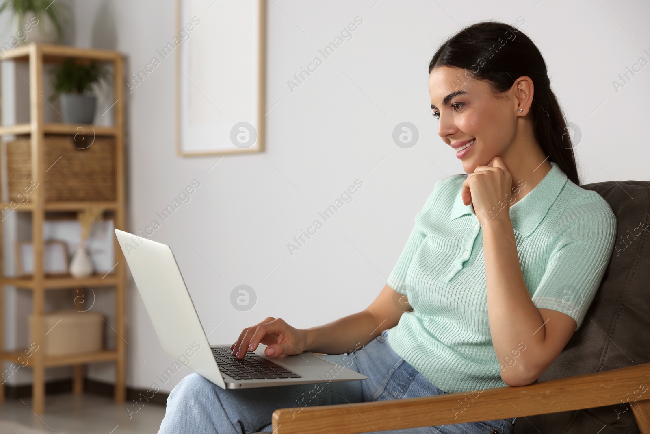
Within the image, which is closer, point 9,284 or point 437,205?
point 437,205

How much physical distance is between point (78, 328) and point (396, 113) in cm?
197

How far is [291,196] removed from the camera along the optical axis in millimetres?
2662

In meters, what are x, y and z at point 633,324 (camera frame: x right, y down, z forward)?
(0.58, 0.20, 1.22)

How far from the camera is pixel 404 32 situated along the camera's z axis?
2299 millimetres

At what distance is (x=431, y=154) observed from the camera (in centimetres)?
221

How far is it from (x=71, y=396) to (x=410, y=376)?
8.72 ft

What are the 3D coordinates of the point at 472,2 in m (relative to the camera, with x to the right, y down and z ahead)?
(0.48, -0.70, 2.10)

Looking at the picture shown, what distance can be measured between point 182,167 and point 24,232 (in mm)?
1016

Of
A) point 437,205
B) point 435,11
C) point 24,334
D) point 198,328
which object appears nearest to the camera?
point 198,328

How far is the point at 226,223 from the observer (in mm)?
2918

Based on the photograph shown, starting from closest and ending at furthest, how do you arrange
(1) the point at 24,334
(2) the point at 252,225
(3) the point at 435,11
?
(3) the point at 435,11 → (2) the point at 252,225 → (1) the point at 24,334

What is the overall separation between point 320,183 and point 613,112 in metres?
1.14

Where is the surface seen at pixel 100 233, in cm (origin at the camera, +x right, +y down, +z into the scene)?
(-115, 8, 332)

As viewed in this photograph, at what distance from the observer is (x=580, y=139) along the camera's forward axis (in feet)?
6.06

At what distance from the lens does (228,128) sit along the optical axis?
284cm

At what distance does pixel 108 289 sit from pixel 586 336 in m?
2.78

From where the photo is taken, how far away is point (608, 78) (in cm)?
179

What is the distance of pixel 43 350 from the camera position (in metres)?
3.13

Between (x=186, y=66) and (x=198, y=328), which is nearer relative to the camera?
(x=198, y=328)

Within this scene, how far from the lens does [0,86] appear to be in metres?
3.47

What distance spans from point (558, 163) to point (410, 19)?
1056mm
